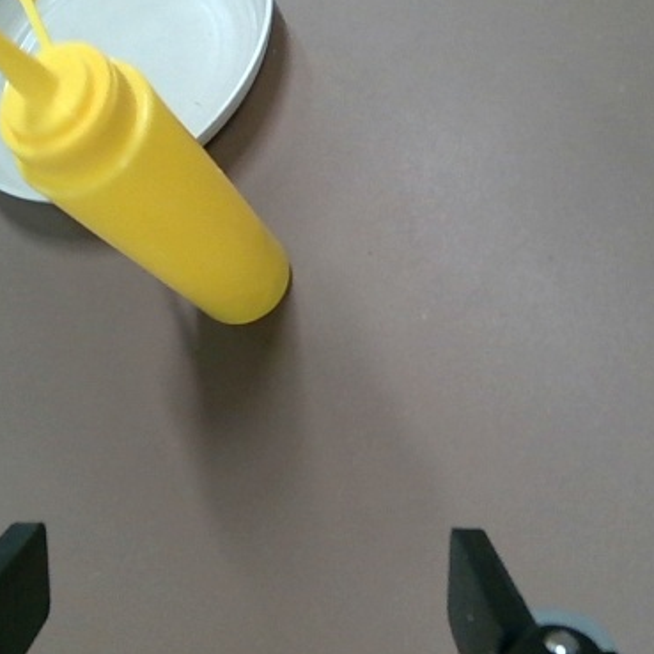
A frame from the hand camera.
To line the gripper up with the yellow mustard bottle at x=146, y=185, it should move 3.5 centimeters left and 8.7 centimeters up.
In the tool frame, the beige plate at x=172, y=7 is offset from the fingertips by 6.1 centimeters left, 19.8 centimeters up and 25.9 centimeters forward.
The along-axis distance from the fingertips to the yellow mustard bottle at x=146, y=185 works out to 5.4 centimeters.
